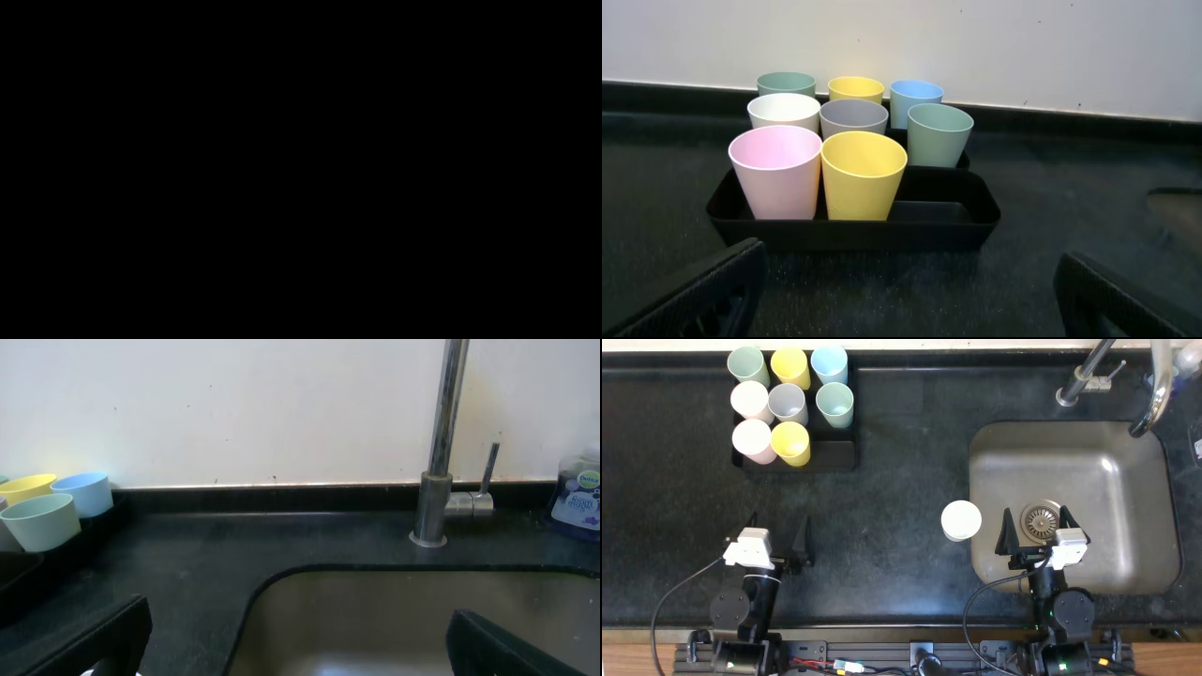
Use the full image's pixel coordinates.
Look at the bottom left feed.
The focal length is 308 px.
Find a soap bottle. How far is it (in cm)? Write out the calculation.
Location: (577, 488)
Opposite edges: (572, 456), (572, 535)
Span in the image = 535 − 456 = 79 px
Real span ≈ 10.8 cm
Distance from the camera = focal length × real span ÷ span in the image = 308 × 10.8 ÷ 79 = 42.1 cm
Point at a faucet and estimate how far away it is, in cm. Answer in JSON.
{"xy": [441, 450], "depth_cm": 37.1}
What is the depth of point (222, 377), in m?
0.446
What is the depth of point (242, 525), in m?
0.481
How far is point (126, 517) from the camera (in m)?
0.508
